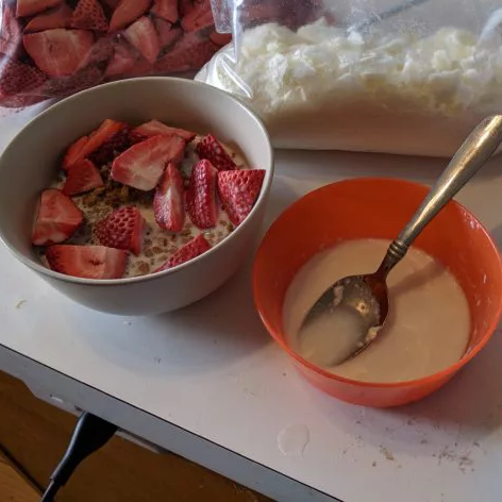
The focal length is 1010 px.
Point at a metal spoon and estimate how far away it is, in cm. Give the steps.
Position in the image: (373, 284)
Edge pixels: (318, 363), (501, 116)
Size in the image = √((501 − 318)² + (363 − 116)²) = 307 px
Physical size ≈ 16.1 cm
Depth = focal length × physical size ÷ size in the image = 1010 × 16.1 ÷ 307 = 53.0 cm
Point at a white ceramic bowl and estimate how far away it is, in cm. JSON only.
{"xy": [133, 109], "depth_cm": 60.8}
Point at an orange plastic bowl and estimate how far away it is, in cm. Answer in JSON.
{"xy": [377, 221], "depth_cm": 56.8}
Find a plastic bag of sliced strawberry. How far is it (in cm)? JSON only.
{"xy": [94, 12], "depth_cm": 65.2}
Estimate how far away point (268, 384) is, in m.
0.513
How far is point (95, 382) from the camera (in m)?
0.519
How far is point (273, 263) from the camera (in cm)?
53.6
